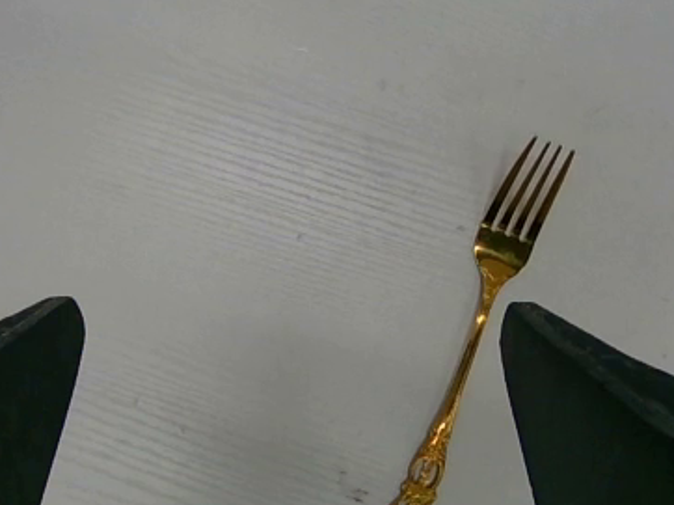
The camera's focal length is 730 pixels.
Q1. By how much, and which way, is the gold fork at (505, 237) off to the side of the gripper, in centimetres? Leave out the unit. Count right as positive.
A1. 9.1

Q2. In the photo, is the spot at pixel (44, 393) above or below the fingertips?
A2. below

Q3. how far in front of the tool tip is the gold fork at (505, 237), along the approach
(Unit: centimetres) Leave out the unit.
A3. 13.0

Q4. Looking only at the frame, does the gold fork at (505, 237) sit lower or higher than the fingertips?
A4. higher

